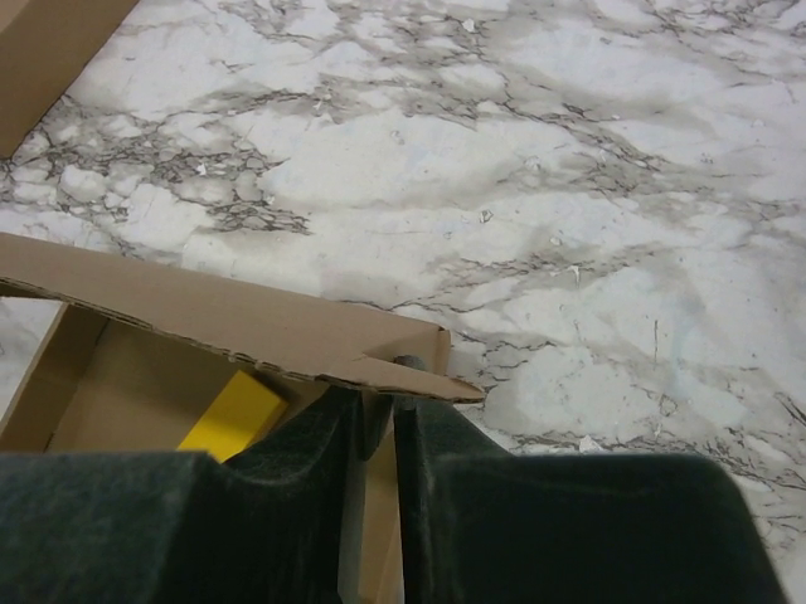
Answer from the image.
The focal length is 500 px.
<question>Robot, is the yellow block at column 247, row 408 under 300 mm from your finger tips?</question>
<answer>yes</answer>
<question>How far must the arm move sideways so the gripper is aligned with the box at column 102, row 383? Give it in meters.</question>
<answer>left by 0.153 m</answer>
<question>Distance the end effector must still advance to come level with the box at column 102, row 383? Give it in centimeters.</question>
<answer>5.5 cm</answer>
